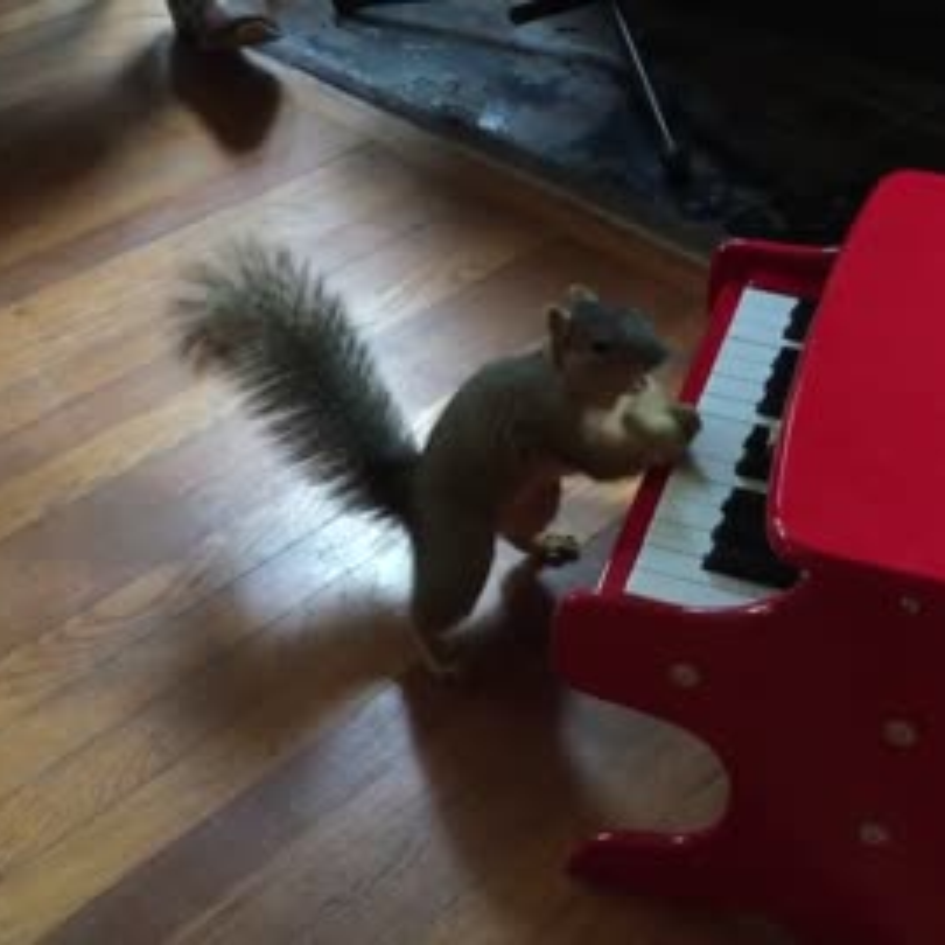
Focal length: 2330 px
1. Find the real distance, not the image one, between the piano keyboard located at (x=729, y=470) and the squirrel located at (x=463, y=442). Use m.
Somewhere around 0.26 m.
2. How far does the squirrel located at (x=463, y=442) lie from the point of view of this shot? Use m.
I'd say 1.99 m.
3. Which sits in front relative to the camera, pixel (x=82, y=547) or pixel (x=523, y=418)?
Pixel (x=523, y=418) is in front.
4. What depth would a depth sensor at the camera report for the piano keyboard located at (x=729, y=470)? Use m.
1.84 m, roughly.
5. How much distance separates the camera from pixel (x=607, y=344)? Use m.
Roughly 1.88 m.
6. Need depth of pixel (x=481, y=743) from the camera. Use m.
Looks like 2.06 m.
